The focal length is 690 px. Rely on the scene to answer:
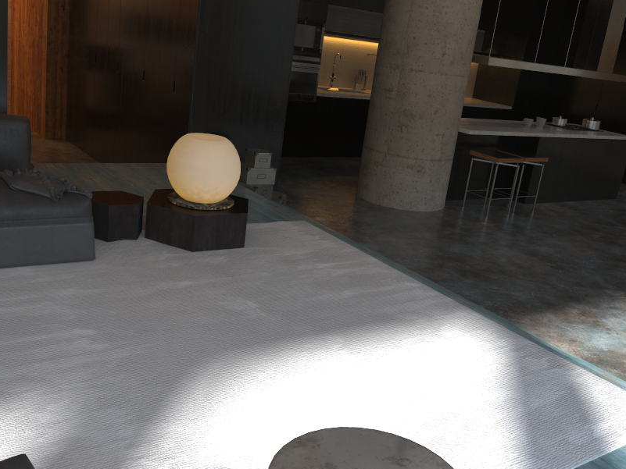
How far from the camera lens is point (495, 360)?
3.28m

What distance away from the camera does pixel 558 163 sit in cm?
917

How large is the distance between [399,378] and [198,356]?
868 millimetres

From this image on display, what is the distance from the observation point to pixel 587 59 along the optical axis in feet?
31.6

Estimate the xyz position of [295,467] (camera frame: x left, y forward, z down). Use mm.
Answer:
(38, 1534, 514)

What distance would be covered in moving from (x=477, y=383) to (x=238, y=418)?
1.12m

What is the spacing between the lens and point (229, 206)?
4406mm

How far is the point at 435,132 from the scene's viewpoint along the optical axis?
25.1 feet

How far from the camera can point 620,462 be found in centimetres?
259

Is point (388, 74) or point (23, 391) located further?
point (388, 74)

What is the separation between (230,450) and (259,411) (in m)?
0.27

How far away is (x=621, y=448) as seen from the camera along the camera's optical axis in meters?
2.68

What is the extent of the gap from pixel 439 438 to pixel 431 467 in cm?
103

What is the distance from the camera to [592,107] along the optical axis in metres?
12.1

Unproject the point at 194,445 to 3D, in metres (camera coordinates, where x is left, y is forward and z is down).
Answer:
(0.40, 2.36, 0.71)

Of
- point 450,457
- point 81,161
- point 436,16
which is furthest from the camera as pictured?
point 81,161

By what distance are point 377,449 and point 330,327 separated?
1771 millimetres

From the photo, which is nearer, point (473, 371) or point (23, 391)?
point (23, 391)

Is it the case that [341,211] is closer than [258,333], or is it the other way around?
[258,333]

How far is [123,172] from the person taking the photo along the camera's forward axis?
5.94 metres

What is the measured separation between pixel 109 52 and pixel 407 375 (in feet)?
19.4

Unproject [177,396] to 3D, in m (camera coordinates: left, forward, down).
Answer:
(0.51, 2.64, 0.61)

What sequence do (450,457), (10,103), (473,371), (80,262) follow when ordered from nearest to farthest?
(450,457)
(473,371)
(80,262)
(10,103)
